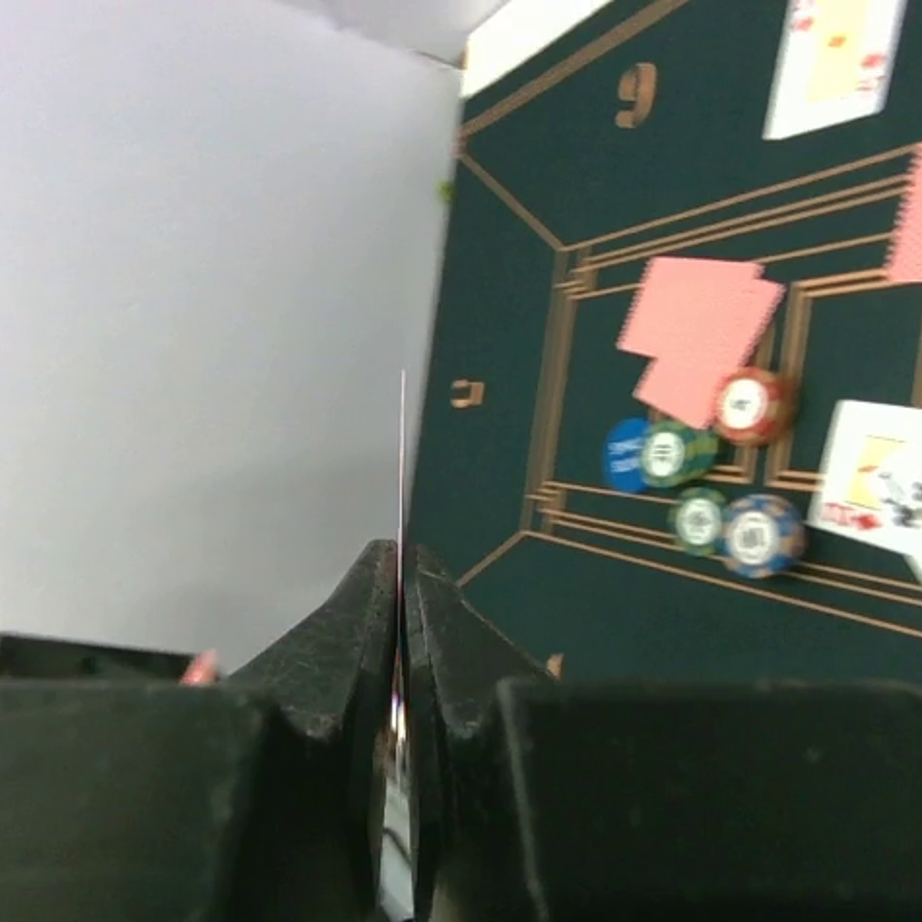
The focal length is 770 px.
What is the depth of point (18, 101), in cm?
65.9
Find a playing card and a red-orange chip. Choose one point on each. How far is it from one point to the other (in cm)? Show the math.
Playing card: pixel (835, 57), depth ≈ 39.2 cm
Red-orange chip: pixel (754, 412), depth ≈ 39.3 cm
Offset in the image plane ≈ 18.9 cm
Depth offset = 39.3 − 39.2 = 0.1 cm
Total distance = √(offset in the image plane² + depth offset²) = √(18.9² + 0.1²) = 18.9 cm
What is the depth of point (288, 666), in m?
0.084
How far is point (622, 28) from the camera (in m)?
0.555
